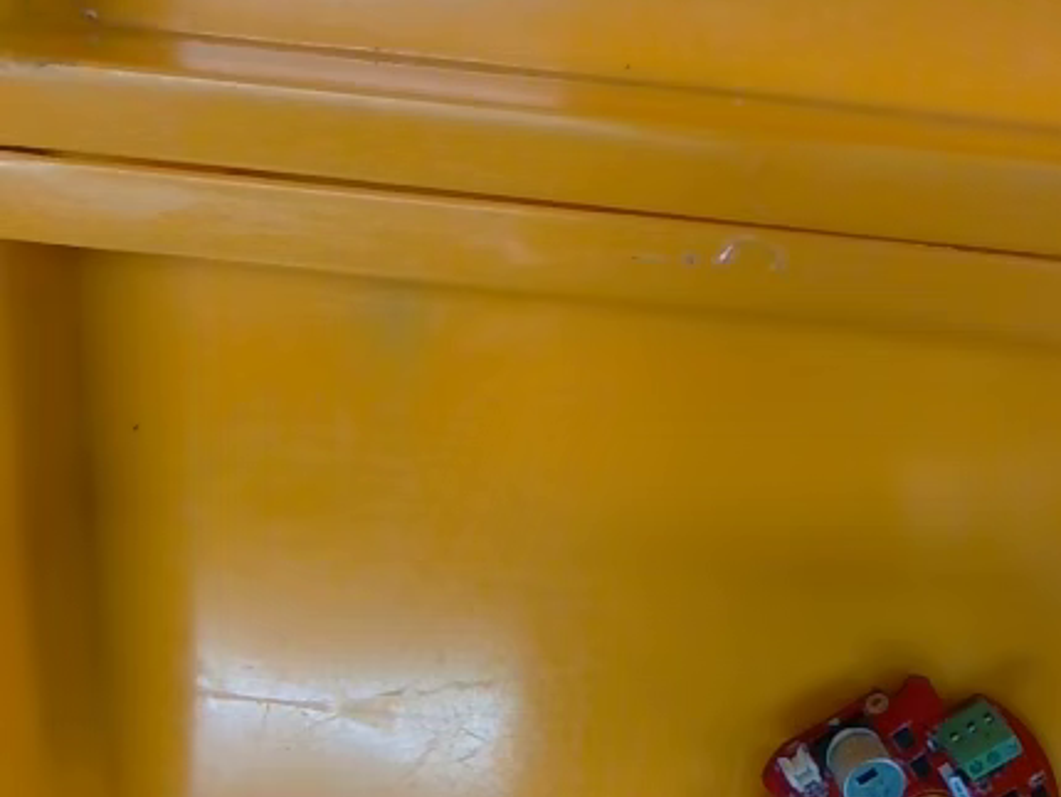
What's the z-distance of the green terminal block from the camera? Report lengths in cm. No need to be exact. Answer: 25
